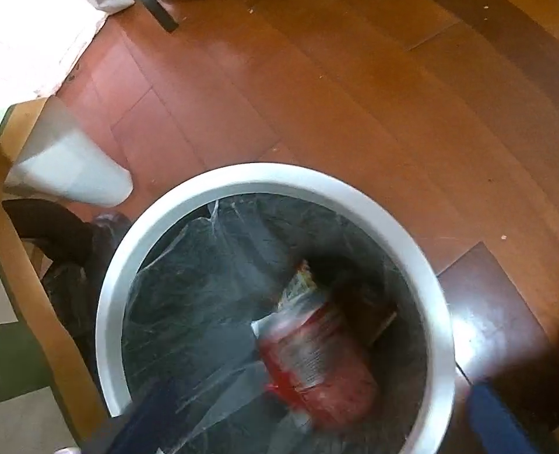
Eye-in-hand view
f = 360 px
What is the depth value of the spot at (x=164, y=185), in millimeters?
~585 mm
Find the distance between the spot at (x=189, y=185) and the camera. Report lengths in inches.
~9.1 in
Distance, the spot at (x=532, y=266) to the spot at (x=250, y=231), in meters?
~0.350 m
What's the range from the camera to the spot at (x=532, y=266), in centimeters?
~37.0 cm
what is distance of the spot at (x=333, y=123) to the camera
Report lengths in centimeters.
~50.2 cm
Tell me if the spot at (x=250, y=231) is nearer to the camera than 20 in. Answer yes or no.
yes
